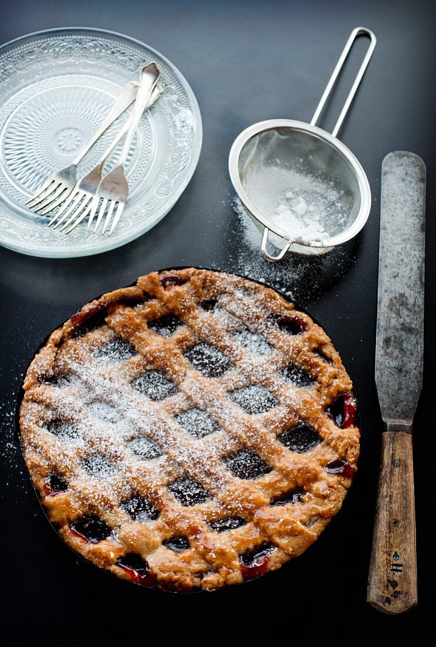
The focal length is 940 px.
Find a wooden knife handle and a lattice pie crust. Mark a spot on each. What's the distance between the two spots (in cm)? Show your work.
Wooden knife handle: pixel (395, 530), depth ≈ 64.8 cm
Lattice pie crust: pixel (188, 431), depth ≈ 66.8 cm
Gap in the image plane ≈ 15.8 cm
Depth gap = 66.8 - 64.8 = 2.0 cm
Total distance = √(gap in the image plane² + depth gap²) = √(15.8² + 2.0²) = 15.9 cm
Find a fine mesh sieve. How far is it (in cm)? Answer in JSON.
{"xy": [304, 174], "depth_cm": 76.0}
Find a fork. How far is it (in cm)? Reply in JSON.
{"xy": [117, 175], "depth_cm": 72.0}
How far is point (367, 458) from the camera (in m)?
0.697
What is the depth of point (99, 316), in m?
0.686
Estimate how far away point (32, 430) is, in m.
0.649
